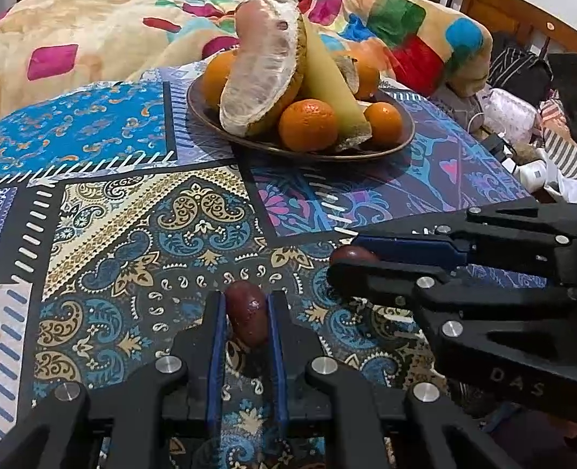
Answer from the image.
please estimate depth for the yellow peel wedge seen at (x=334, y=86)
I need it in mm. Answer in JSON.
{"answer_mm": 207}
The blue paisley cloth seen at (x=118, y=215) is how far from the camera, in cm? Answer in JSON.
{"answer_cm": 17.2}
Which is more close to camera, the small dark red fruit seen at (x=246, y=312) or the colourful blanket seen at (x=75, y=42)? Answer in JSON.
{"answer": "small dark red fruit"}
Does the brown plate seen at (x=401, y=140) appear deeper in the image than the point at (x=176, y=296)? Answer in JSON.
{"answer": true}
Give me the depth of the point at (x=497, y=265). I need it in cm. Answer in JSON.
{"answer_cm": 14.0}
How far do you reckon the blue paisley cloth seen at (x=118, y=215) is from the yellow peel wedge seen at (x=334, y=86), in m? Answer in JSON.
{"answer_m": 0.161}
